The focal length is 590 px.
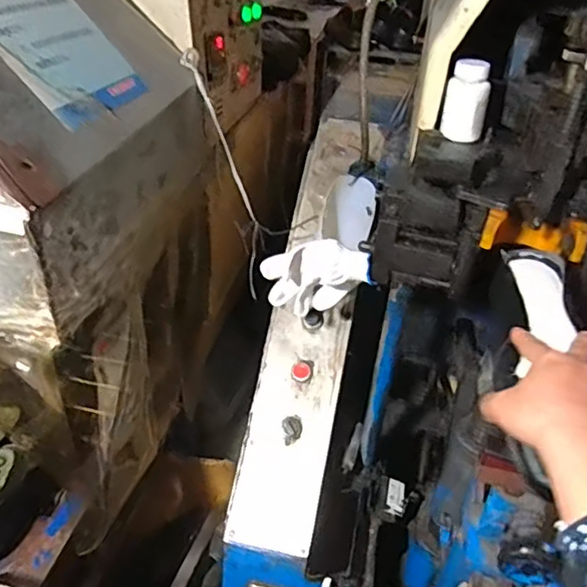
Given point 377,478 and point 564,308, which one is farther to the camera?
point 377,478

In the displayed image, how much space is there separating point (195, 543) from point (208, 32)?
0.965m

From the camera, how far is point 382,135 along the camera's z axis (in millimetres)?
1025

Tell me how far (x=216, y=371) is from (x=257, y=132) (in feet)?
1.918

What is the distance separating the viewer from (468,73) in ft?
2.318

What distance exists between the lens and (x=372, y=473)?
101.2cm

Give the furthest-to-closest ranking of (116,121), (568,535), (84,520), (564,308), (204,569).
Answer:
(204,569)
(84,520)
(116,121)
(564,308)
(568,535)

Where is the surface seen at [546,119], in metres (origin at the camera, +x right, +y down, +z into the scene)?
(0.289, -0.199, 0.675)

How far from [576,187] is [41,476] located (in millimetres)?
811

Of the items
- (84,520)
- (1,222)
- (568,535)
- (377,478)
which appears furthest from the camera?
(377,478)

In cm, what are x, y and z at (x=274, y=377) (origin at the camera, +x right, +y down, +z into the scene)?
(-3.1, 13.3, 94.3)

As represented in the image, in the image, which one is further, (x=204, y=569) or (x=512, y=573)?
(x=204, y=569)

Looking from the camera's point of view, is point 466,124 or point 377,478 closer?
point 466,124

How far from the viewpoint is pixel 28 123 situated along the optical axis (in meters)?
0.589

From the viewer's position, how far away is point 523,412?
0.448 m

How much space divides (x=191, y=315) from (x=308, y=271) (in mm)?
316

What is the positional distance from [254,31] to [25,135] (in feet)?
2.479

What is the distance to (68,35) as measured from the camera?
0.711 m

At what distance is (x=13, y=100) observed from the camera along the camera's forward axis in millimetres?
585

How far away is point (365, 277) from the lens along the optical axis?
31.08 inches

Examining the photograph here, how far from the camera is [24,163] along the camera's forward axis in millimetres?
567

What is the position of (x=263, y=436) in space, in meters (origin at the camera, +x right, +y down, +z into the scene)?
(-0.047, 0.222, 0.920)

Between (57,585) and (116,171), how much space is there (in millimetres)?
582
